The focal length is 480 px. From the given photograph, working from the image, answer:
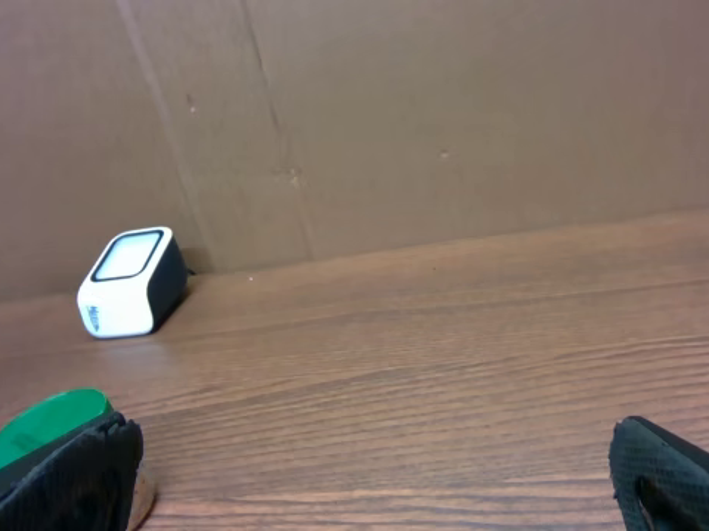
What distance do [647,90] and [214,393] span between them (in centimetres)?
55.1

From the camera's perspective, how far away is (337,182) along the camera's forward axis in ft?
1.997

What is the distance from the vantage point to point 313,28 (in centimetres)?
53.0

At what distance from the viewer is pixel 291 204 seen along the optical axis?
631 millimetres

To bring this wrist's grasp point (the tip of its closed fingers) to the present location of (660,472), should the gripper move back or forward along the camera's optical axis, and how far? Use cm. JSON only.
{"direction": "back", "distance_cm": 1.9}

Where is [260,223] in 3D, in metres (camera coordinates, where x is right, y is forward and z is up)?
(-0.124, 0.651, 0.056)

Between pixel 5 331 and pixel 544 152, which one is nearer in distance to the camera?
pixel 544 152

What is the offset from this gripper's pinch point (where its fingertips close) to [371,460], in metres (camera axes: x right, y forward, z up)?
(0.006, 0.230, -0.098)

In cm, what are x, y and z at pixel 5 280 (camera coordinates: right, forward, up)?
(-53.3, 76.2, -2.4)

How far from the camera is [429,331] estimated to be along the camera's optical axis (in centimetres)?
44.7

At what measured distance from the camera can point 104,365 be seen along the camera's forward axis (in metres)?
0.522

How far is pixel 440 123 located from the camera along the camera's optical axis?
0.557 metres

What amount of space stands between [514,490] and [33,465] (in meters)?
0.271

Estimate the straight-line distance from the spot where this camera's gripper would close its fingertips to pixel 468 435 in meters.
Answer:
0.255

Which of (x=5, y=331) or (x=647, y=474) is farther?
(x=5, y=331)

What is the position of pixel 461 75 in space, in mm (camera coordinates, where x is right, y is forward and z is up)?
(121, 531, 214)

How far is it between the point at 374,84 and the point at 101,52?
323mm

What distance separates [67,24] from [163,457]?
50.1cm

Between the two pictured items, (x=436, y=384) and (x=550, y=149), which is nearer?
(x=436, y=384)

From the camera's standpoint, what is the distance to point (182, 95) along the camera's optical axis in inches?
23.05

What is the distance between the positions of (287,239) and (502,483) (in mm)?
445

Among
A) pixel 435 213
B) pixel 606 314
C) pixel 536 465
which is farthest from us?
pixel 435 213

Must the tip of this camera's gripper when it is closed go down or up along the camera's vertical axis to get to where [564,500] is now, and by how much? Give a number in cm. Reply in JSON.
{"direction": "down", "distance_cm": 10.0}

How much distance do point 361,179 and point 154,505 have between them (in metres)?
0.409

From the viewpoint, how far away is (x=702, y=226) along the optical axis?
51.2 centimetres

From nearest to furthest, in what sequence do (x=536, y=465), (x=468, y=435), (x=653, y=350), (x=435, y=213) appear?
(x=536, y=465) < (x=468, y=435) < (x=653, y=350) < (x=435, y=213)

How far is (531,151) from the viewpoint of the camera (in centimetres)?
55.8
